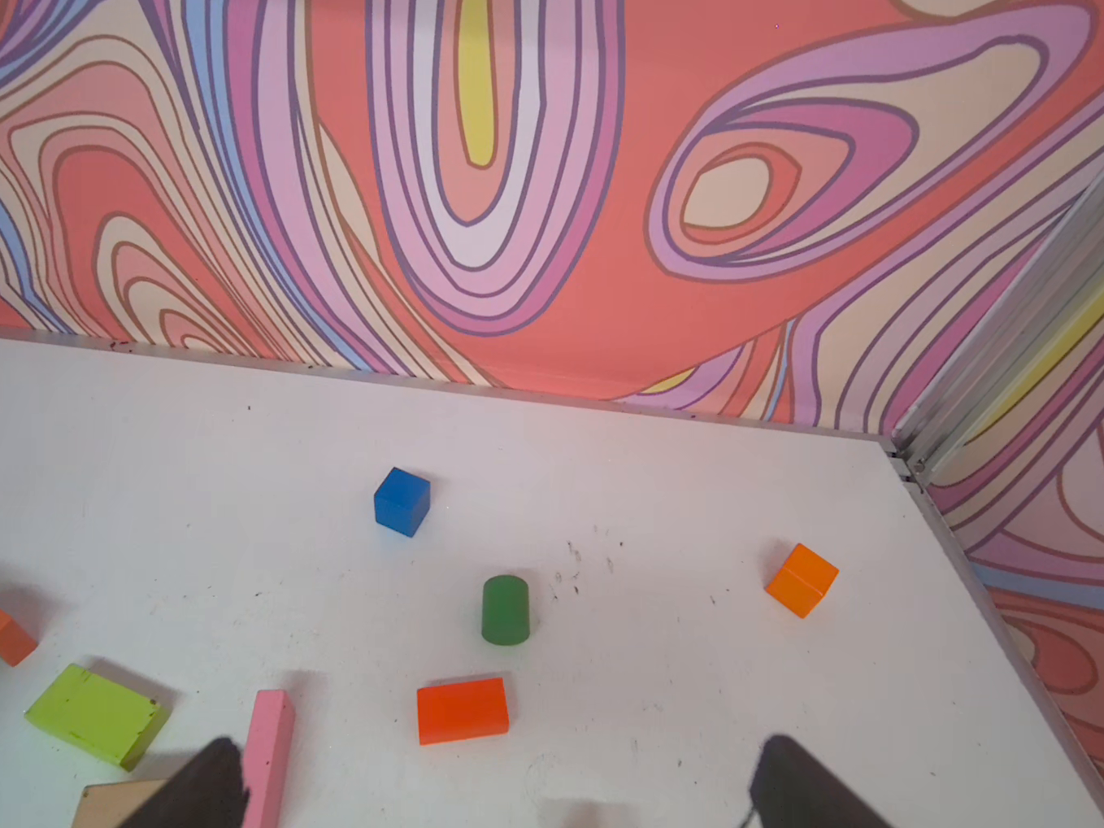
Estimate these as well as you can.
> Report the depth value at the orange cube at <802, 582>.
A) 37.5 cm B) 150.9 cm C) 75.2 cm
A
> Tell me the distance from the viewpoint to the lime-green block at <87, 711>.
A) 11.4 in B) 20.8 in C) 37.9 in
A
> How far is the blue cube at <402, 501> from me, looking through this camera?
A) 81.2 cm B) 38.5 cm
B
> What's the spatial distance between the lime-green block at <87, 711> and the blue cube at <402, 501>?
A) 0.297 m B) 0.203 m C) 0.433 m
B
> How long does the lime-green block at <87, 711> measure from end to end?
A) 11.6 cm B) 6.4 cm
B
